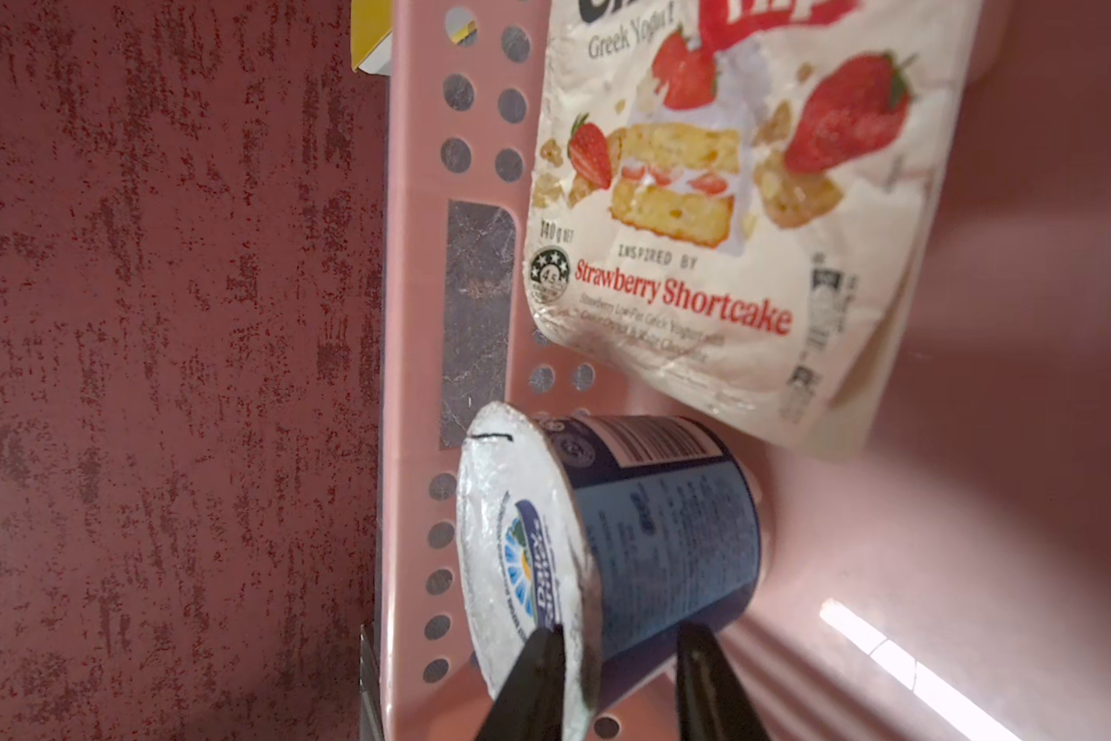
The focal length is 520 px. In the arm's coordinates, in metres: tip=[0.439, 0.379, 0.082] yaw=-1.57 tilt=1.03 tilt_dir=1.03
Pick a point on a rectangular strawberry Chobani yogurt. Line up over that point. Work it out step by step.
Rectangular strawberry Chobani yogurt: pixel (759, 51)
Where the gripper would land: (615, 657)
Offset right in the image ≈ 0.019 m
Offset up in the image ≈ 0.099 m
Image right, in the arm's axes = (cos(yaw), sin(yaw)) = (cos(-1.57), sin(-1.57)) = (0.001, -1.000)
Image up, in the arm's axes = (-sin(yaw), cos(yaw)) = (1.000, 0.001)
Move = offset right × image right + offset up × image up = 0.019 × (0.001, -1.000) + 0.099 × (1.000, 0.001) = (0.099, -0.019) m
Target = tip + move = (0.439, 0.379) + (0.099, -0.019) = (0.538, 0.360) m
Distance to move = √(0.099² + (-0.019)²) = 0.101 m
Lined up before moving (within 0.02 m)? 0.101 ≥ 0.02, so no
